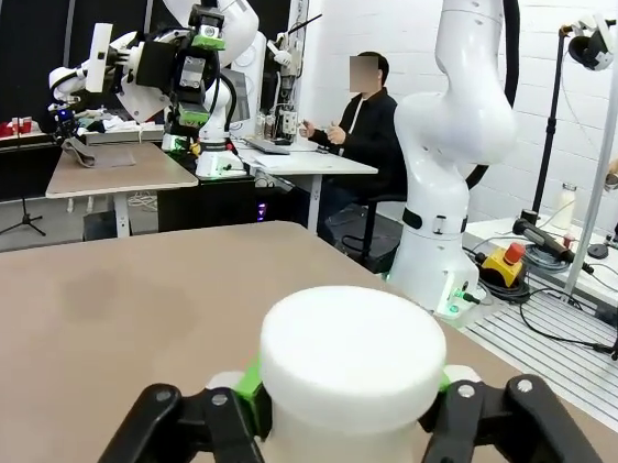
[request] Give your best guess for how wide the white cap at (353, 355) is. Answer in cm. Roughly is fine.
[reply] 5cm.
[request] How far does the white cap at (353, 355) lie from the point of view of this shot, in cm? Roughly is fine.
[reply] 10cm.
